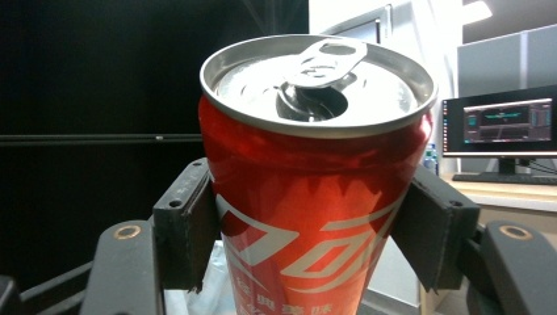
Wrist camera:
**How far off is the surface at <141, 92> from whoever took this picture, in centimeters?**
Approximately 125.2cm.

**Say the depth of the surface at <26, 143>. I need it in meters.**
Roughly 0.995m from the viewpoint.

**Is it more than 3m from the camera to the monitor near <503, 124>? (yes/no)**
No.

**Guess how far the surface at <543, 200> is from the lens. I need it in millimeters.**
The depth is 1105mm.

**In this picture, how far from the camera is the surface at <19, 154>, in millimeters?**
Around 984mm.

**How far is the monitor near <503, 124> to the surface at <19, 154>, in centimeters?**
Straight line: 215.4cm.

